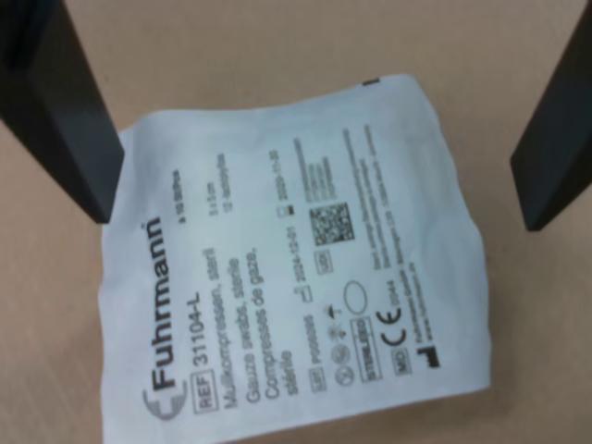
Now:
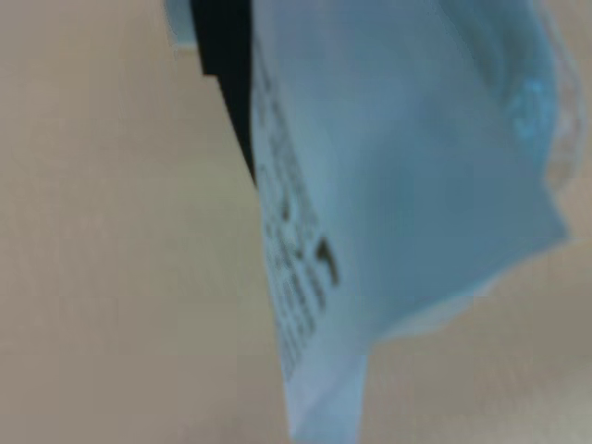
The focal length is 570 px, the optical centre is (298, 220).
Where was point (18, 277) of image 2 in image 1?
out of view
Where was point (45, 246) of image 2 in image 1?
out of view
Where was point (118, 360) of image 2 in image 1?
out of view
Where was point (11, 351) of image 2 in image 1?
out of view
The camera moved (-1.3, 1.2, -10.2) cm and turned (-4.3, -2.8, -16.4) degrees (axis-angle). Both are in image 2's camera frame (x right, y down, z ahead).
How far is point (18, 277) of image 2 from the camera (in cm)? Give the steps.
Same point in image 1: out of view, so can't triangulate
Depth ≈ 22.9 cm
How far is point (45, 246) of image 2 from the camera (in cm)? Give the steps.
Same point in image 1: out of view, so can't triangulate
Depth ≈ 23.5 cm
